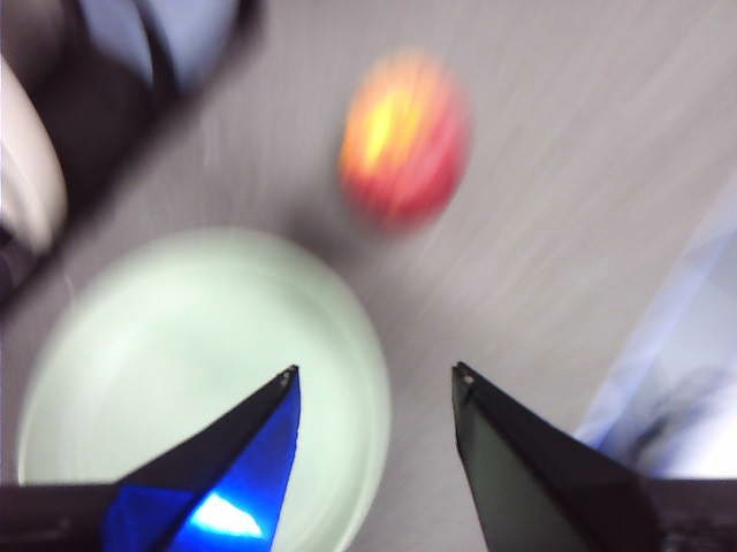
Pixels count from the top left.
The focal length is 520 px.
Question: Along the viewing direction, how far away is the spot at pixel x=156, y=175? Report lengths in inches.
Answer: about 14.6 in

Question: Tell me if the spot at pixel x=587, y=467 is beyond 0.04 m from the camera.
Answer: yes

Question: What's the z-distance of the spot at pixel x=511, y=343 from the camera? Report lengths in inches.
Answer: about 12.4 in

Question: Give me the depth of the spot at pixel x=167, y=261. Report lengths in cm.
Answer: about 32.3 cm

